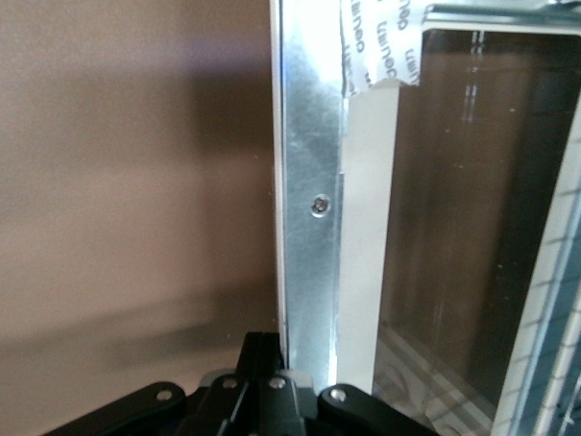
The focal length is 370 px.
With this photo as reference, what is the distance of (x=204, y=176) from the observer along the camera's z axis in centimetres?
13.8

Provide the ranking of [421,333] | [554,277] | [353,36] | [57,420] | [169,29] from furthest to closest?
[421,333] → [554,277] → [57,420] → [169,29] → [353,36]

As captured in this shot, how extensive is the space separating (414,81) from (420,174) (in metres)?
0.079

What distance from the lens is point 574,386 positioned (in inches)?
7.68

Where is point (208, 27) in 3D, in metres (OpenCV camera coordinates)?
(-0.027, -0.063, 0.123)

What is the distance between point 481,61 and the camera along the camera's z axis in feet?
0.553

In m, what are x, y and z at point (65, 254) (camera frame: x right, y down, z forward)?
(-0.078, 0.013, 0.128)

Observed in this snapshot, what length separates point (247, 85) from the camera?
13.4 cm

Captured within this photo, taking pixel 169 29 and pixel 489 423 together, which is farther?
pixel 489 423

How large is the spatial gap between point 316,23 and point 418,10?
3.1 cm

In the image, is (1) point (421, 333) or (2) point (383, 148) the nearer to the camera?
(2) point (383, 148)

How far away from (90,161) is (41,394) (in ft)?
0.310

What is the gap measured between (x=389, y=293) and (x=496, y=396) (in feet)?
0.385

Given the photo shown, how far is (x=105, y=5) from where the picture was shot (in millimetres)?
110

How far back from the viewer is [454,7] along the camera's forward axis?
10.7cm

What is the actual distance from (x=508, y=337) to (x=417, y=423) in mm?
180

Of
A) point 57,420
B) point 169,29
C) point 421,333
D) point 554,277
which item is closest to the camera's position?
point 169,29

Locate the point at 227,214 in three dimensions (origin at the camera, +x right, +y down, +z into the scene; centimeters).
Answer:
(-2.5, -0.1, 14.7)

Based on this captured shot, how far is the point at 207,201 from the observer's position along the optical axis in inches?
5.58

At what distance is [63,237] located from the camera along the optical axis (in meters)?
0.126

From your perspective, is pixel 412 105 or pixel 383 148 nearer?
pixel 383 148

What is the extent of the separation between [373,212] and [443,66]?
0.248ft

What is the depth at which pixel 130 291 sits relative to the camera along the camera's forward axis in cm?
14.1
